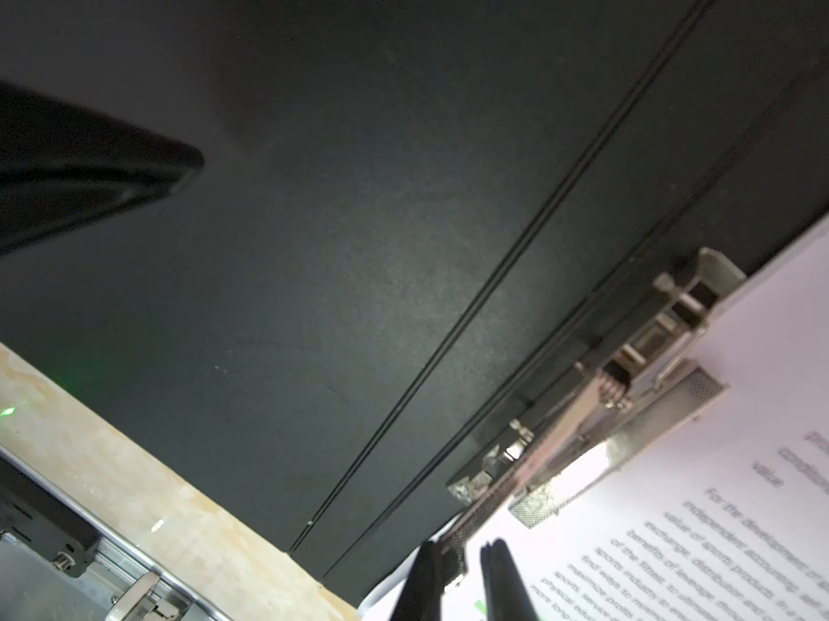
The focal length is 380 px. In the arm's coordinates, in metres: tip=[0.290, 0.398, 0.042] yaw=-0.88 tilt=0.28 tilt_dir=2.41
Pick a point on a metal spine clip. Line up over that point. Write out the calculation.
Metal spine clip: at (618, 380)
Where the gripper would land: (484, 468)
Gap right in the picture ~ 0.031 m
Gap up in the picture ~ 0.041 m
Picture right, in the arm's axes = (cos(yaw), sin(yaw)) = (cos(-0.88), sin(-0.88)) = (0.637, -0.771)
Picture up, in the arm's axes = (-sin(yaw), cos(yaw)) = (0.771, 0.637)
Move = gap right * picture right + gap up * picture up = 0.031 * (0.637, -0.771) + 0.041 * (0.771, 0.637) = (0.051, 0.002) m
New position = tip + move = (0.290, 0.398) + (0.051, 0.002) = (0.341, 0.400) m
Length of the move = sqrt(0.051**2 + 0.002**2) = 0.051 m
Lined up to begin with (within 0.02 m)? 0.051 >= 0.02, so no
